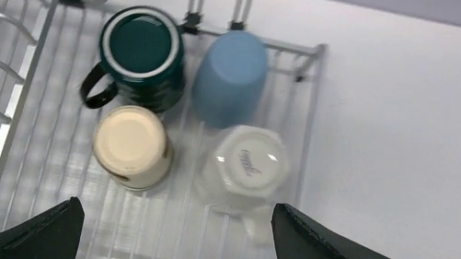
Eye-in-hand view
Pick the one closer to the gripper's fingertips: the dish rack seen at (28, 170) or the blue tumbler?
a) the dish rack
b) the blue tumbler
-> b)
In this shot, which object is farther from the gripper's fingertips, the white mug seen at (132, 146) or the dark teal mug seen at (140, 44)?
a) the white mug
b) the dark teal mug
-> b)
